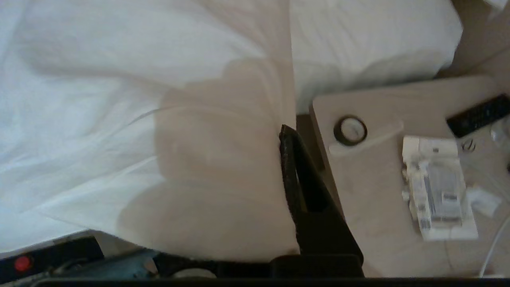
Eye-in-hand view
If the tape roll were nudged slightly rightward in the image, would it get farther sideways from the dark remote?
no

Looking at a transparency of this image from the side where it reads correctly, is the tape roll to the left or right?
right

